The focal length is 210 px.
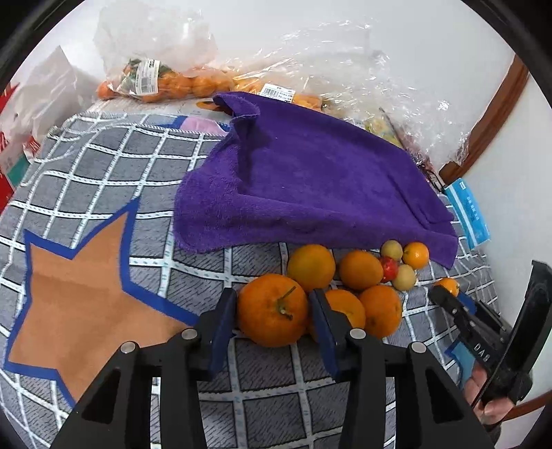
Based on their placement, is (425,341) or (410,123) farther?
(410,123)

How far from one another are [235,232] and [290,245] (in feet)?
0.15

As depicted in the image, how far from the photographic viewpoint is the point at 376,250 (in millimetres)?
195

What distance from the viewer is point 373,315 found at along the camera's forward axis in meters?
0.13

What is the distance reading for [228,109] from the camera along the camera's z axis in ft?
0.82

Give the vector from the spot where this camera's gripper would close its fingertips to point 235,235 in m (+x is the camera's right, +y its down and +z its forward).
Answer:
(-0.025, -0.038, 0.015)

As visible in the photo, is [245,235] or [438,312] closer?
[245,235]

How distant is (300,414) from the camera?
3.78 inches

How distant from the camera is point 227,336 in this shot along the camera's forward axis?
0.09 m

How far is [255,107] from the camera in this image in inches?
7.36

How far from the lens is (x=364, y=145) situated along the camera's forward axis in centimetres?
31.0

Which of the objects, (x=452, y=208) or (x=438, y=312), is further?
(x=452, y=208)

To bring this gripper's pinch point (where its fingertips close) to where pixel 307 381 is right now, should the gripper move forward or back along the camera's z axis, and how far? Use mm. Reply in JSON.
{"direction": "back", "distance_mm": 19}

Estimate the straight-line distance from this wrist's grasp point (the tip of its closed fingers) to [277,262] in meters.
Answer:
0.03

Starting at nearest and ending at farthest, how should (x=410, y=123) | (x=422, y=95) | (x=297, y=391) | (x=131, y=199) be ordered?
1. (x=297, y=391)
2. (x=131, y=199)
3. (x=422, y=95)
4. (x=410, y=123)

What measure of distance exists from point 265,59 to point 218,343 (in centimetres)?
39.8

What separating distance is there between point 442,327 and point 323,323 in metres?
0.21

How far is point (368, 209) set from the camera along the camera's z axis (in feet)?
0.75

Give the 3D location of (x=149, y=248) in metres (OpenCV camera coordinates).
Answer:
(-0.080, 0.005, 0.121)

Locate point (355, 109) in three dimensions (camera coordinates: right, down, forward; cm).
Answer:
(15.2, -23.9, 31.3)

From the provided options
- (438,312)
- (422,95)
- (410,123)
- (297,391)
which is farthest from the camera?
(410,123)

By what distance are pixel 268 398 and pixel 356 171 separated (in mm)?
280

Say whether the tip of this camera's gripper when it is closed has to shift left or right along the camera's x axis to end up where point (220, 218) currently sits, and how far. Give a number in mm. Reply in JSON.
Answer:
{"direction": "left", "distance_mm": 33}

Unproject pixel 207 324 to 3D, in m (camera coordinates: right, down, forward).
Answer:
(-0.028, 0.037, 0.084)

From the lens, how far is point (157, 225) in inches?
5.18

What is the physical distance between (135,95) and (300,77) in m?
0.27

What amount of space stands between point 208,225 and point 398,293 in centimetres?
18.1
